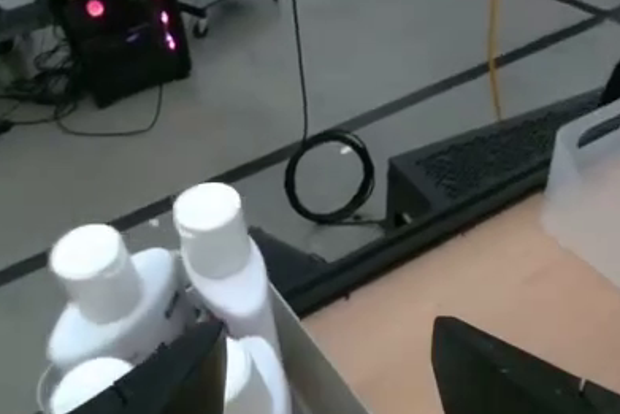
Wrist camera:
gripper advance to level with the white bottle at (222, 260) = 9.4 cm
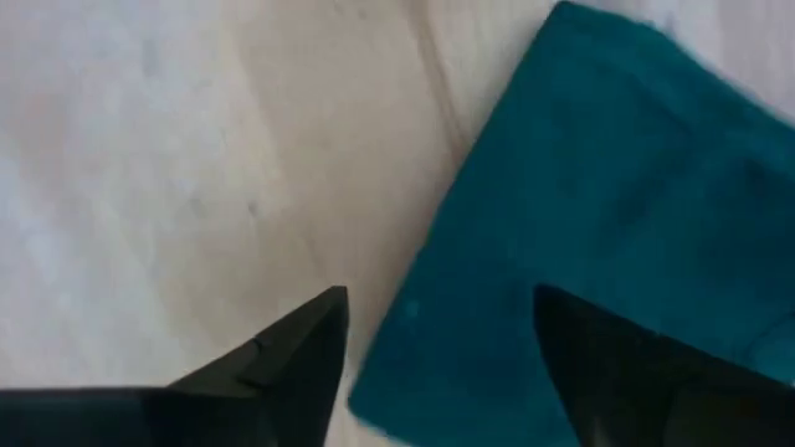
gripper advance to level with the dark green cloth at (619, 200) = 2.1 cm
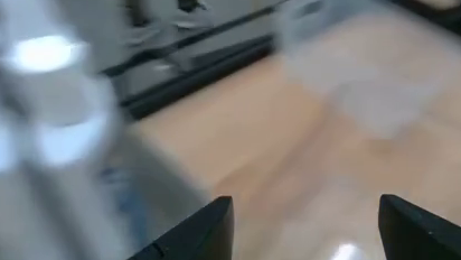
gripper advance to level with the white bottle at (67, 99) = 5.2 cm
